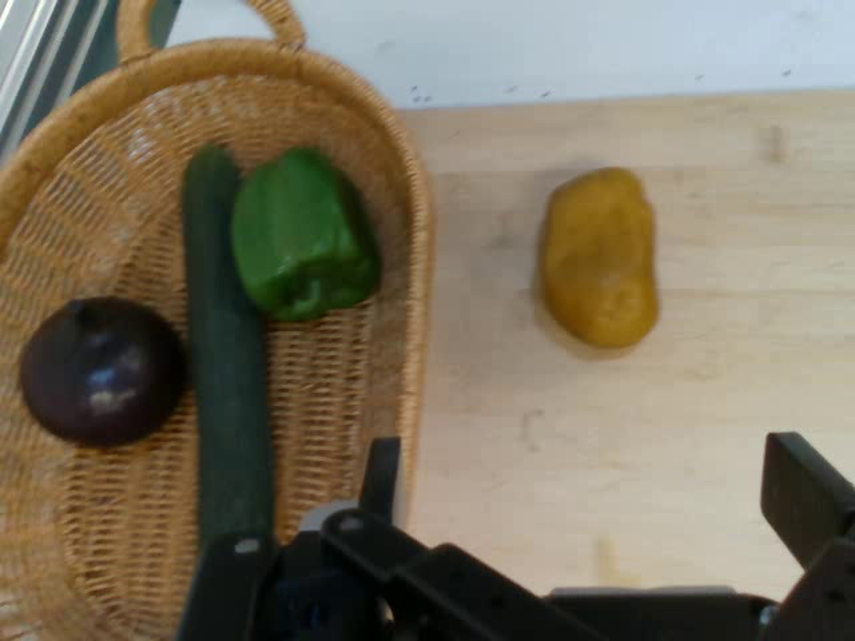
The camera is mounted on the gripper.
Prompt: What size is the potato along its longest edge? Report lengths in cm.
Response: It measures roughly 9 centimetres.

Prompt: What does the potato measure across? Report lengths in cm.
Response: 6 centimetres

Prompt: How far apart are the potato @ (597, 257) and the board @ (722, 399) in real space, point to point? Report lengths in cm.
Response: I'd say 9 centimetres.

